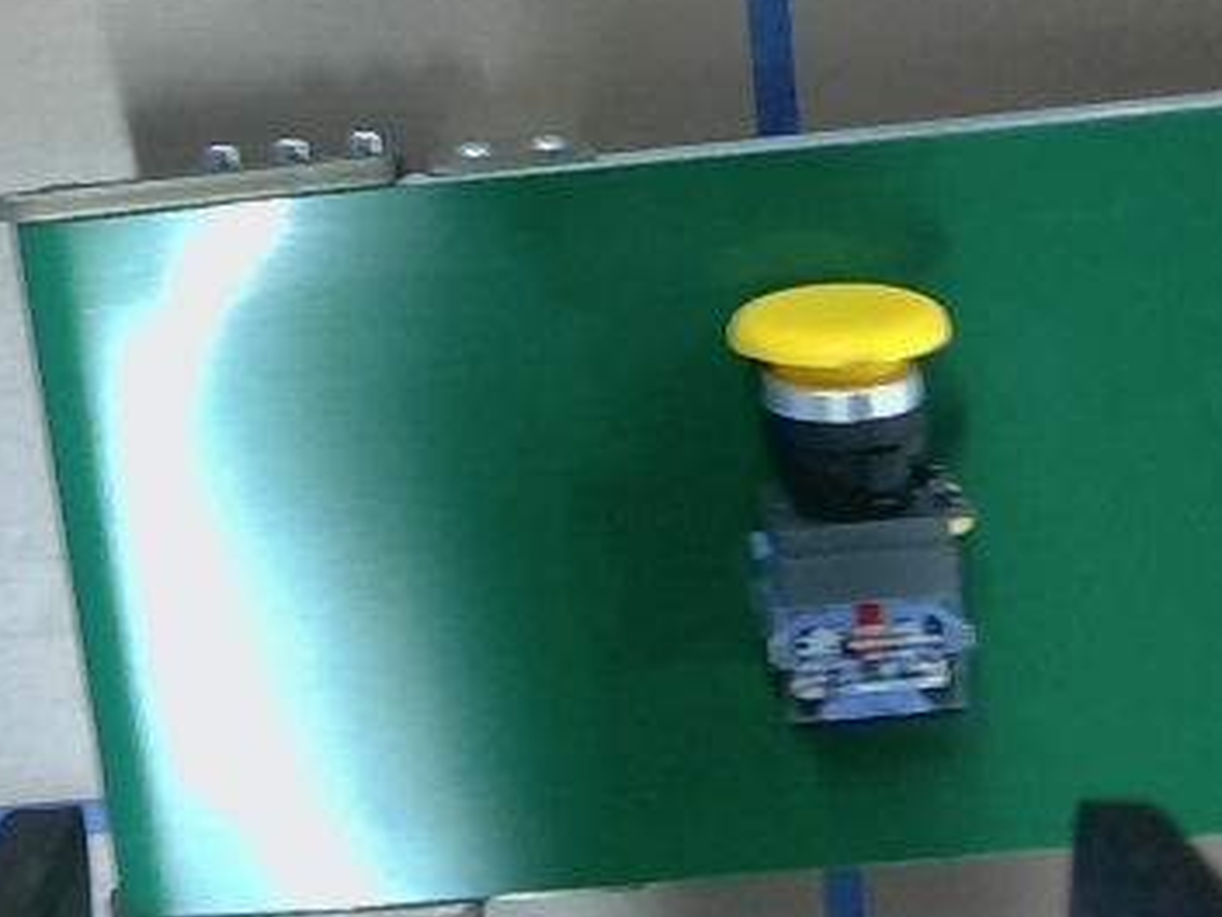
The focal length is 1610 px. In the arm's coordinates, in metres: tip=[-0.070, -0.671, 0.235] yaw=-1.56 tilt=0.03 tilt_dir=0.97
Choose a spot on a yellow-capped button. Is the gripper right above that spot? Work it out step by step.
Yellow-capped button: pixel (827, 331)
Going straight down, the gripper lands at: (561, 466)
Error right in the picture ≈ 0.049 m
Error up in the picture ≈ 0.029 m
Picture right, in the arm's axes = (cos(yaw), sin(yaw)) = (cos(-1.56), sin(-1.56)) = (0.011, -1.000)
Picture up, in the arm's axes = (-sin(yaw), cos(yaw)) = (1.000, 0.011)
Move = error right * picture right + error up * picture up = 0.049 * (0.011, -1.000) + 0.029 * (1.000, 0.011) = (0.030, -0.049) m
Goal = tip + move = (-0.070, -0.671) + (0.030, -0.049) = (-0.040, -0.720) m
Distance to move = sqrt(0.030^2 + (-0.049)^2) = 0.057 m
Lined up (within 0.02 m)? 0.057 >= 0.02, so no
